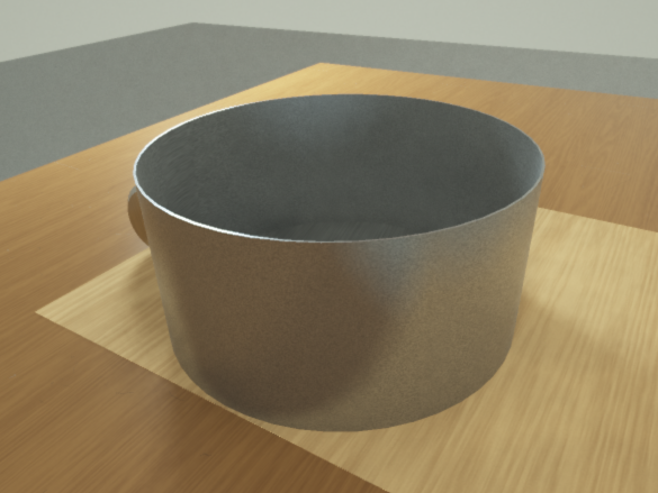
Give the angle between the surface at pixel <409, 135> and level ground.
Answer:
roughly 90 deg
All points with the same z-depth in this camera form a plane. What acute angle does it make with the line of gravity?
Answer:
roughly 30 deg
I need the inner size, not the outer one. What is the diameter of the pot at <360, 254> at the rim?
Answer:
roughly 0.194 metres
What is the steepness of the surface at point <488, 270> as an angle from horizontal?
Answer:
roughly 90 deg
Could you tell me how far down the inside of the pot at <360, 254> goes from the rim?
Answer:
roughly 0.093 metres
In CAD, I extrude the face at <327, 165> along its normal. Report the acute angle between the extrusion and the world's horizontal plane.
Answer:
roughly 0 deg
